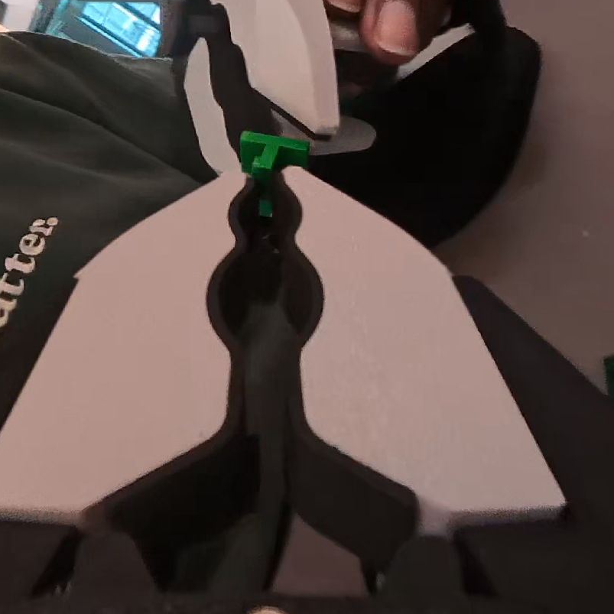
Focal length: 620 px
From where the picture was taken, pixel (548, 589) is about 6.3 cm away.
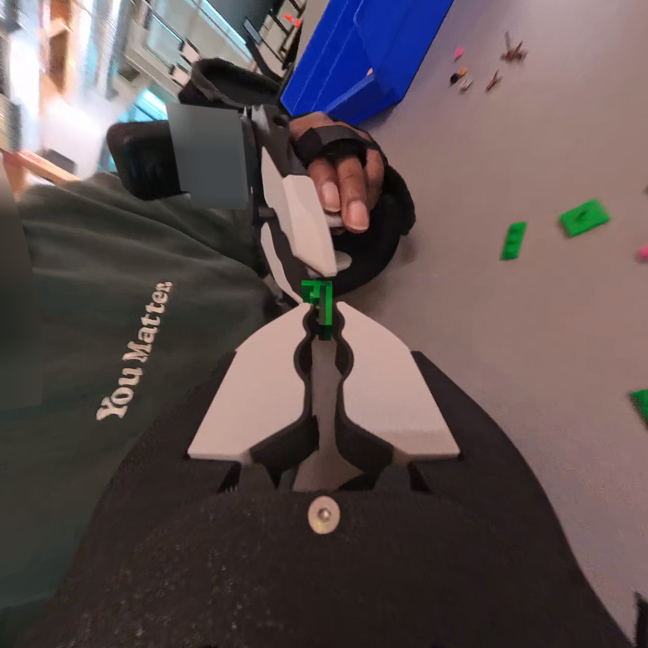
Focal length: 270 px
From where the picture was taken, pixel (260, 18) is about 412.4 cm away.
